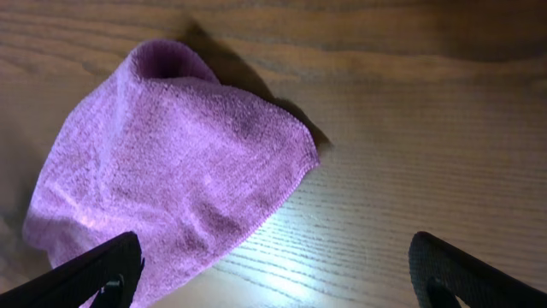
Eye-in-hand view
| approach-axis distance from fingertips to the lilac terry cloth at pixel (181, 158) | 11.8 centimeters. |
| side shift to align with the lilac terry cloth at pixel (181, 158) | Left 6.9 centimeters. |
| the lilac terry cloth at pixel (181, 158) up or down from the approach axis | Down. |
